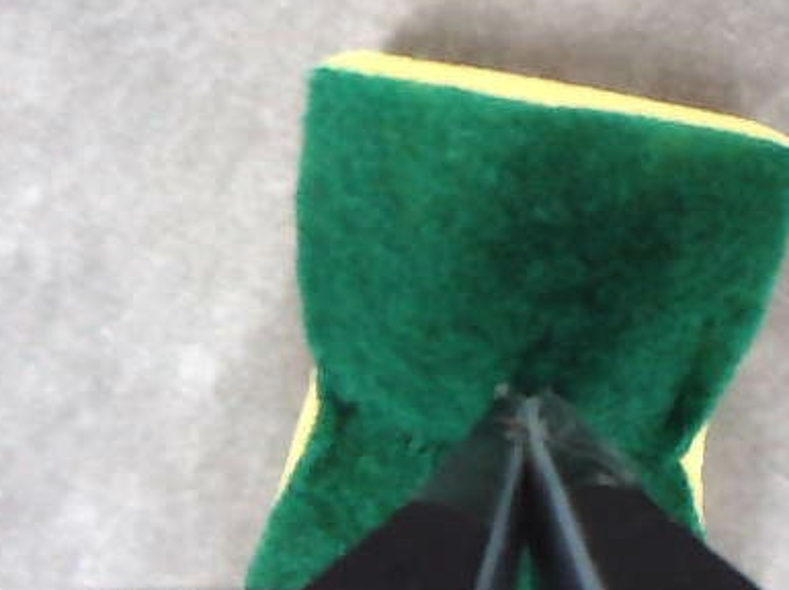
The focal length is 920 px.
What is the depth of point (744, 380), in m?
0.16
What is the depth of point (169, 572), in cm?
16.3
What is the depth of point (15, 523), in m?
0.16
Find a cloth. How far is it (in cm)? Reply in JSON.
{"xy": [552, 234], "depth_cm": 13.2}
